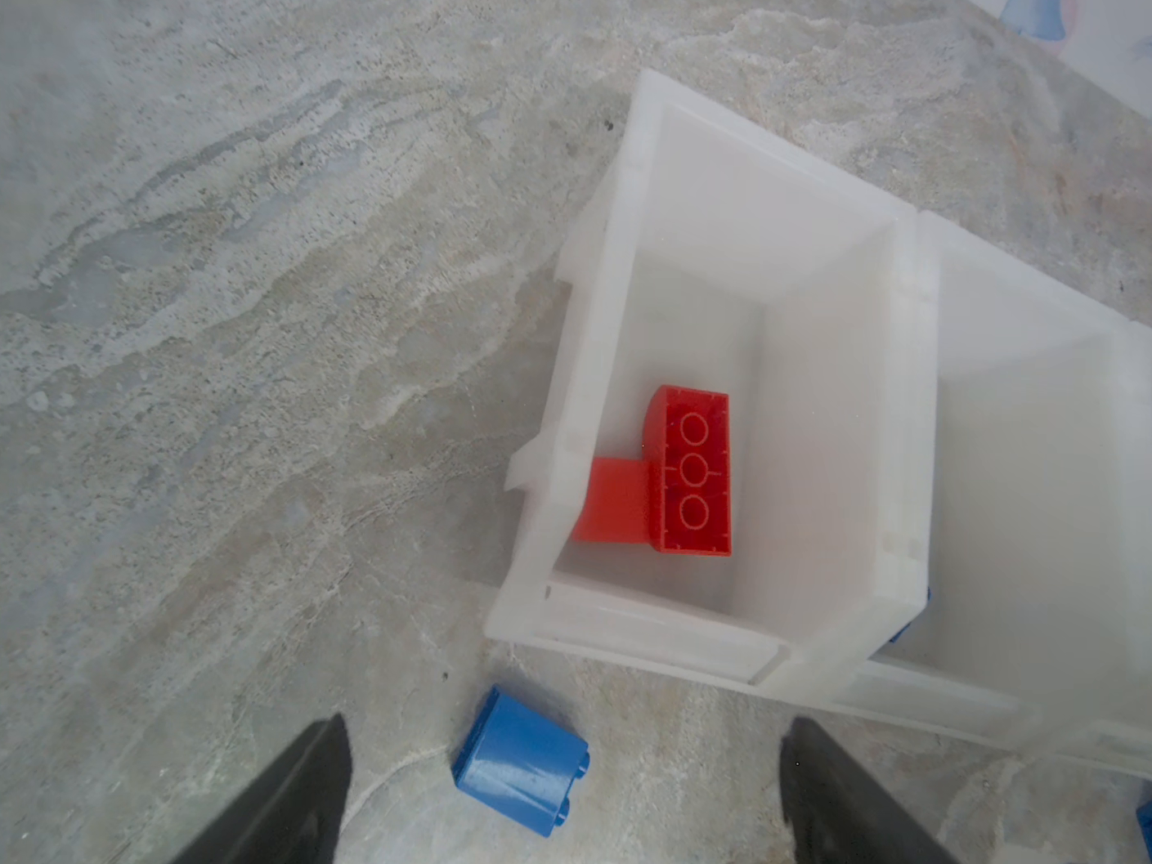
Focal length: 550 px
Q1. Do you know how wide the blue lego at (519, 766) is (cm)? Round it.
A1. around 4 cm

